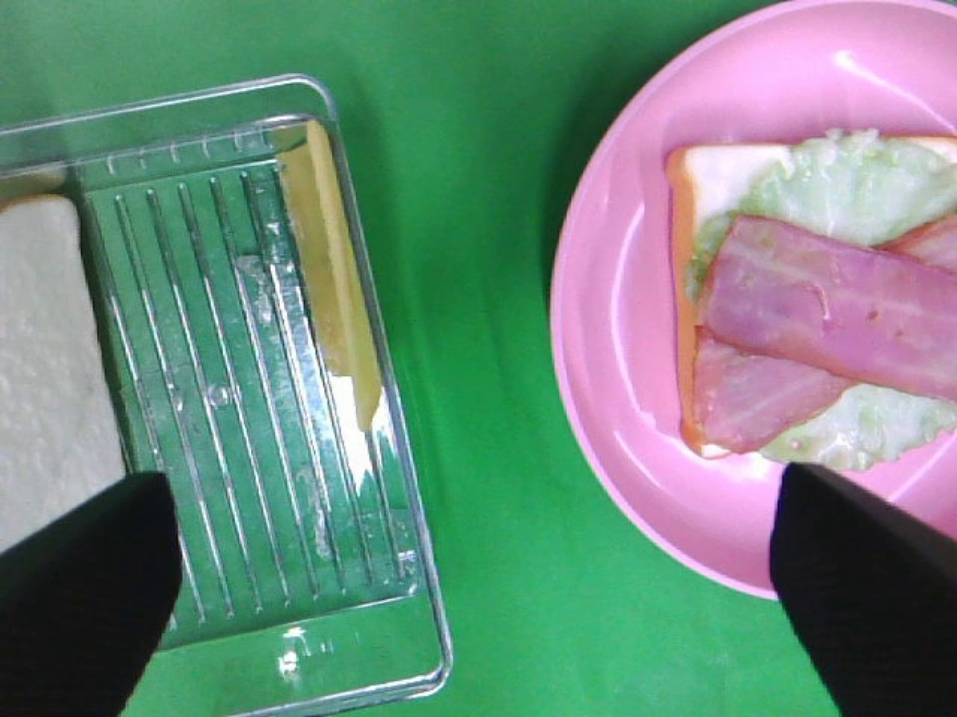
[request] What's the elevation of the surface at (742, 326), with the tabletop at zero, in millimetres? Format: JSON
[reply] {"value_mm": 31}
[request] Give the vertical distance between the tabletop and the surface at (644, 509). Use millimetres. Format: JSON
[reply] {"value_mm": 30}
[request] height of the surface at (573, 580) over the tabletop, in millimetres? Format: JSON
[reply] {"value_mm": 0}
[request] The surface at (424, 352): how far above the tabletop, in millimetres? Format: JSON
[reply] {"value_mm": 0}
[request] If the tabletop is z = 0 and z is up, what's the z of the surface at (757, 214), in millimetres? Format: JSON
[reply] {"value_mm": 26}
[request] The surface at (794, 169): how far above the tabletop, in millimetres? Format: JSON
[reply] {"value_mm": 26}
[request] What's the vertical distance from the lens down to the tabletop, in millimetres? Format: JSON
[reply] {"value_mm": 271}
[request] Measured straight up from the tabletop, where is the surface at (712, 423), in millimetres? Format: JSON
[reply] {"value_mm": 31}
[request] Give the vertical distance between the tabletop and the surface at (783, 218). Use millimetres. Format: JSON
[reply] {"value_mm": 27}
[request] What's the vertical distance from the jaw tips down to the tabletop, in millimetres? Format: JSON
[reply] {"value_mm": 157}
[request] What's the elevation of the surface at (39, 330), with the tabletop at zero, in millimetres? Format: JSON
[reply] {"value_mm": 34}
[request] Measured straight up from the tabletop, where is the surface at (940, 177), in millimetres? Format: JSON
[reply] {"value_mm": 27}
